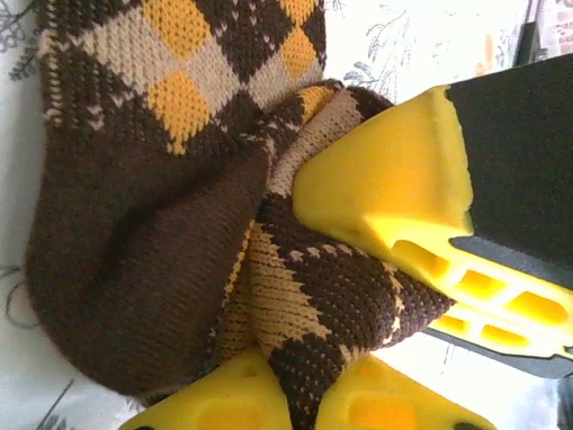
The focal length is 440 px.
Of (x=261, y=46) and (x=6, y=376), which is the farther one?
(x=261, y=46)

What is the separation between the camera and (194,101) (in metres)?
0.087

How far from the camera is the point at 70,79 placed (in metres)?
0.068

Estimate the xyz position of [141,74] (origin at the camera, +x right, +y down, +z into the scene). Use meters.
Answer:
(-0.025, -0.024, 0.077)

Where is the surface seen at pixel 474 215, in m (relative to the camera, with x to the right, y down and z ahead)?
(0.033, 0.000, 0.075)

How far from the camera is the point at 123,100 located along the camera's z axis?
0.074 metres

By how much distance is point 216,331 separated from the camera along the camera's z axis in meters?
0.083

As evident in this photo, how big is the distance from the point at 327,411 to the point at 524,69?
7.8 cm

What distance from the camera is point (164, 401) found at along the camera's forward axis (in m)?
0.069

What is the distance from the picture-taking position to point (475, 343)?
11.2 centimetres

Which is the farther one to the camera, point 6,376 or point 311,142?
point 311,142

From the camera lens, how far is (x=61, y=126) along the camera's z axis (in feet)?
0.224

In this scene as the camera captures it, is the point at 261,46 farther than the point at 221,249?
Yes

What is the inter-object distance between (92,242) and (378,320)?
1.98 inches

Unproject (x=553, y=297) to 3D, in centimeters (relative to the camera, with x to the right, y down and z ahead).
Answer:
(4.8, 1.5, 7.8)

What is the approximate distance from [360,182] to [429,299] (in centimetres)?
2.9

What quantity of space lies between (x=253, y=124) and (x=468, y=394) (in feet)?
0.840

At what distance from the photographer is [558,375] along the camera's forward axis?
107 millimetres

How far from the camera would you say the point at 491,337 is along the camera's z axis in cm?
10.7

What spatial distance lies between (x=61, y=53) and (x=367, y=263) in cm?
6.2

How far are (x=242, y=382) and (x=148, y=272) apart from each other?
0.024 m
